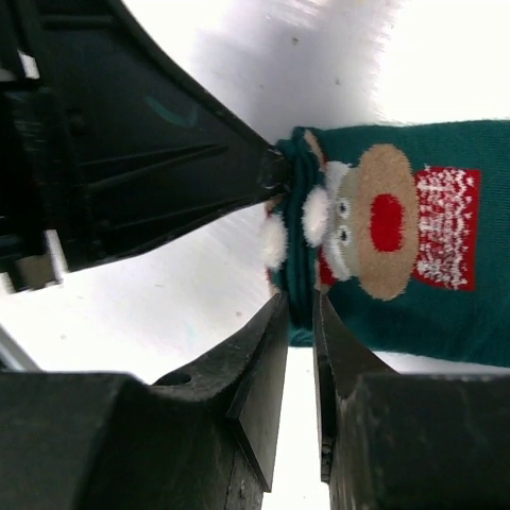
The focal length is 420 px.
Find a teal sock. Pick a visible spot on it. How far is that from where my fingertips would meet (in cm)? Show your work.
Where the fingertips would meet: at (299, 304), depth ≈ 14.9 cm
Teal sock: at (479, 241), depth ≈ 13.6 cm
Forward = object depth - fingertip depth = 13.6 - 14.9 = -1.3 cm
Right of the fingertips ≈ 5.9 cm
Down from the fingertips ≈ -2.2 cm
Straight-line distance = sqrt(forward^2 + right^2 + down^2) = sqrt((-1.3)^2 + 5.9^2 + (-2.2)^2) = 6.4 cm
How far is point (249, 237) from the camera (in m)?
0.20
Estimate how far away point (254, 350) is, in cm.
9.3
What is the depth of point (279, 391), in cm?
12.4
